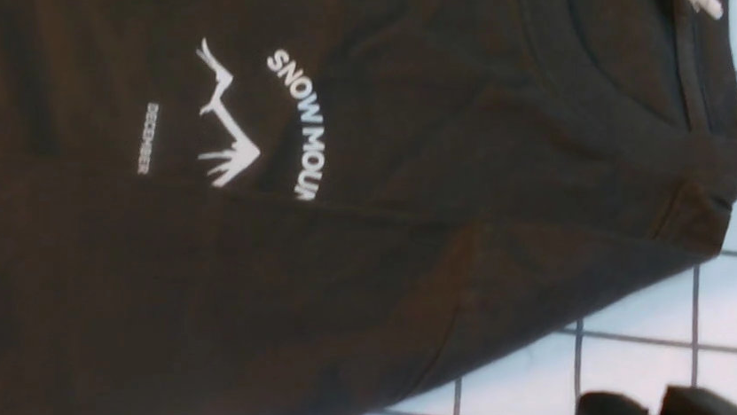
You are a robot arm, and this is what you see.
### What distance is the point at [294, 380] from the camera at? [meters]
0.311 m

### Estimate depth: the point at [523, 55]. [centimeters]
34.9 cm

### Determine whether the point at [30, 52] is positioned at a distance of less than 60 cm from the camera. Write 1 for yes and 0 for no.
1

